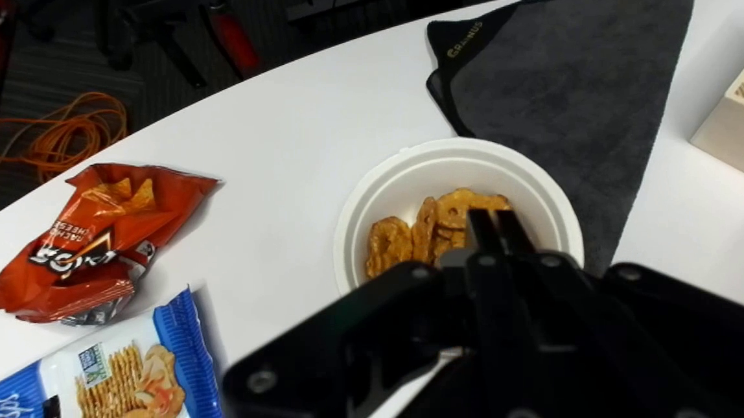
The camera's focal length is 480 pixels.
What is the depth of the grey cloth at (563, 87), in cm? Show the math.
True span: about 19.9 cm
Opposite edges: (434, 51), (661, 116)
Span in pixels = sqrt((661 - 434)^2 + (116 - 51)^2) = 236 px
Distance from the camera = focal length * true span / span in pixels = 480 * 19.9 / 236 = 40.5 cm
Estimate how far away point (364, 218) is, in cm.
32.0
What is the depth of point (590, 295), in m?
0.105
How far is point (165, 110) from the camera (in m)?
1.477
